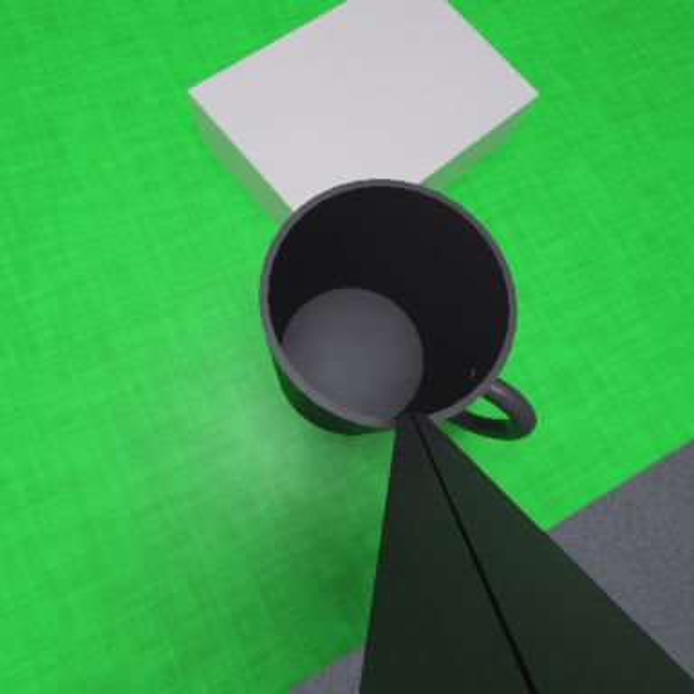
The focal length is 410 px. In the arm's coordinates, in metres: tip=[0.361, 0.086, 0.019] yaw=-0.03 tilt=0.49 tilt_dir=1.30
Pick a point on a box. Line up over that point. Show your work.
Box: pixel (360, 103)
Going straight down, the gripper lands at: (359, 429)
Error right in the picture ≈ -0.004 m
Error up in the picture ≈ 0.183 m
Picture right, in the arm's axes = (cos(yaw), sin(yaw)) = (cos(-0.03), sin(-0.03)) = (1.000, -0.030)
Picture up, in the arm's axes = (-sin(yaw), cos(yaw)) = (0.030, 1.000)
Move = error right × picture right + error up × picture up = -0.004 × (1.000, -0.030) + 0.183 × (0.030, 1.000) = (0.001, 0.183) m
New position = tip + move = (0.361, 0.086) + (0.001, 0.183) = (0.362, 0.269) m
Distance to move = √(0.001² + 0.183²) = 0.183 m
Lined up to begin with (within 0.02 m)? 0.183 ≥ 0.02, so no
